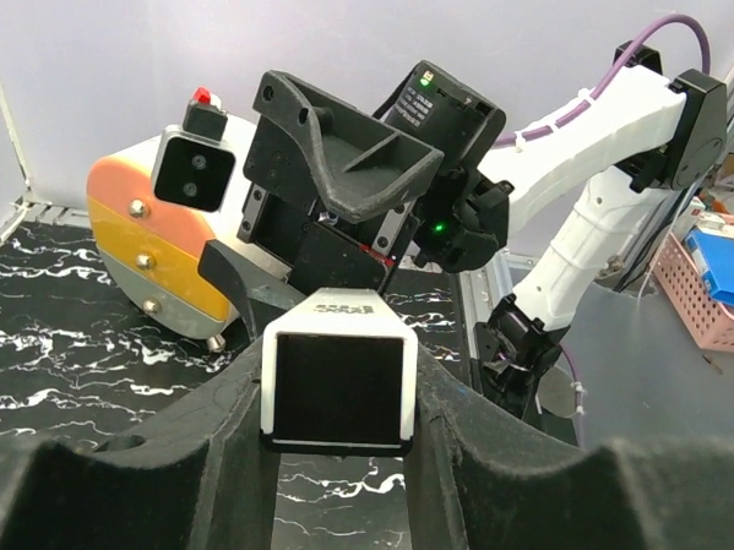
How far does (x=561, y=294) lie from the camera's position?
596 millimetres

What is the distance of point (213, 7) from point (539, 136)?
494 mm

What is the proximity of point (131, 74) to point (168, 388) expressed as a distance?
456 millimetres

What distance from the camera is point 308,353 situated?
10.0cm

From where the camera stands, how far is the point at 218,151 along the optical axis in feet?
1.021

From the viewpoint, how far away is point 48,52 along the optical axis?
735mm

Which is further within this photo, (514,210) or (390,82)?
(390,82)

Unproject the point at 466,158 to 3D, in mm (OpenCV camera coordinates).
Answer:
(63, -74, 338)

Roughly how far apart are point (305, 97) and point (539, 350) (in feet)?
1.573

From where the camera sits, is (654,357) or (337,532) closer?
(337,532)

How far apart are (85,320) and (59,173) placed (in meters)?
0.319

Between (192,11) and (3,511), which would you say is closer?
(3,511)

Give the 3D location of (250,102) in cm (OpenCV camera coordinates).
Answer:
(-17.2, -25.5, 77.6)

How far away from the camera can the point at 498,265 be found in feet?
3.050

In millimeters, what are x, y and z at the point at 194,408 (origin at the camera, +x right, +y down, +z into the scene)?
(-30, 23, 89)

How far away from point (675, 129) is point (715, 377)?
0.520 meters

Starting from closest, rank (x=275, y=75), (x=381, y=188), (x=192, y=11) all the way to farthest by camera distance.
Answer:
1. (x=381, y=188)
2. (x=275, y=75)
3. (x=192, y=11)

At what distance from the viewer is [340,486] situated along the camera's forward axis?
591 millimetres

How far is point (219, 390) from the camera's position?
9.7 cm

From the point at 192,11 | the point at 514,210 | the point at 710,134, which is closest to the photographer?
the point at 514,210

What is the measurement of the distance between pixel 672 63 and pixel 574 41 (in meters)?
0.134

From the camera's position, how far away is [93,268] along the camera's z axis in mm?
782

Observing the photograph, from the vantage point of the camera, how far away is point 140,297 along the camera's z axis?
68.1 cm
